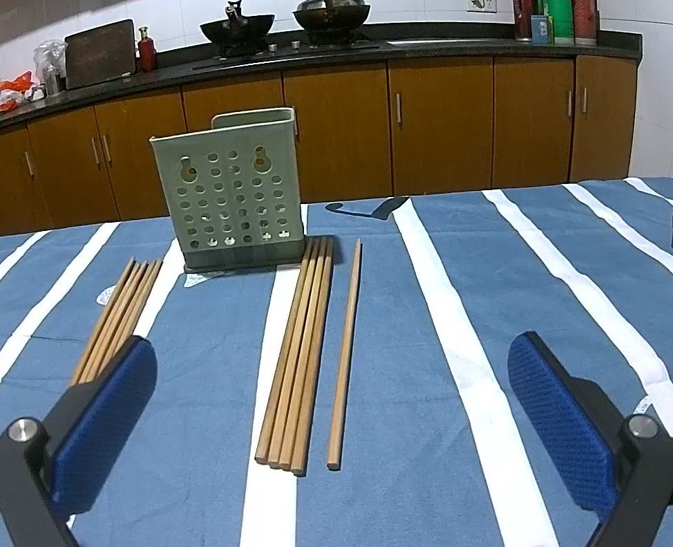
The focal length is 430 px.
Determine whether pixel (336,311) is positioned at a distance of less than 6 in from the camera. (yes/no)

no

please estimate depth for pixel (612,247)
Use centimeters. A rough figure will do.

39 cm

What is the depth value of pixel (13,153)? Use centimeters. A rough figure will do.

143 cm

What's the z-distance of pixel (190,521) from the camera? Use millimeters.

194 mm

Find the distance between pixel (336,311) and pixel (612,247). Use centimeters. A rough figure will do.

31 cm

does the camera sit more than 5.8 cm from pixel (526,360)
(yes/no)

yes

